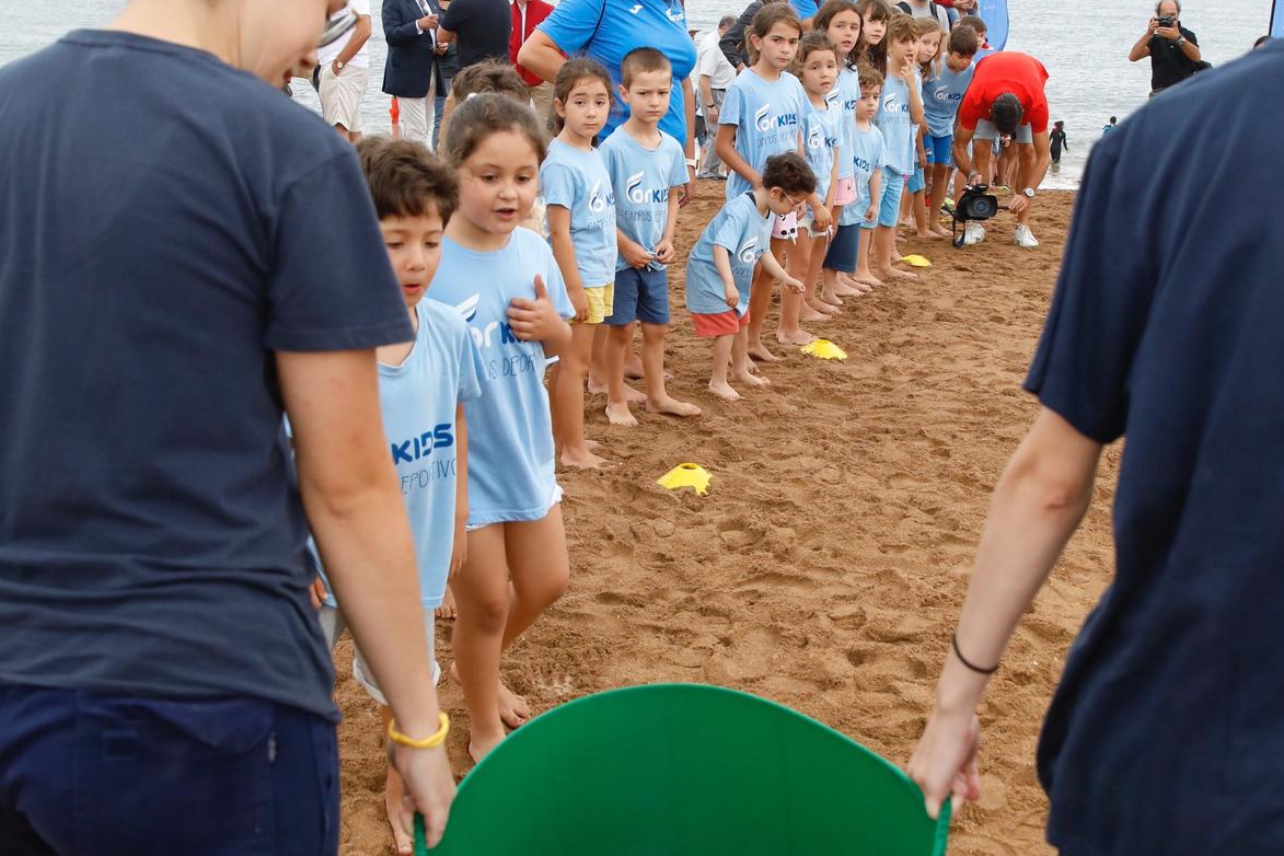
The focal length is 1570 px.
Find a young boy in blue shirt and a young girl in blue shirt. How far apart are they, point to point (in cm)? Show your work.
Young boy in blue shirt: pixel (415, 400), depth ≈ 214.2 cm
Young girl in blue shirt: pixel (502, 402), depth ≈ 241.2 cm
Difference in the image plane ≈ 8.7 cm
Depth difference = 241.2 - 214.2 = 27.0 cm
Total distance = √(difference in the image plane² + depth difference²) = √(8.7² + 27.0²) = 28.4 cm
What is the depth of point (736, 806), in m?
1.861
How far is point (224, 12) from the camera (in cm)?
124.4
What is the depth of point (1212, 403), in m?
1.182
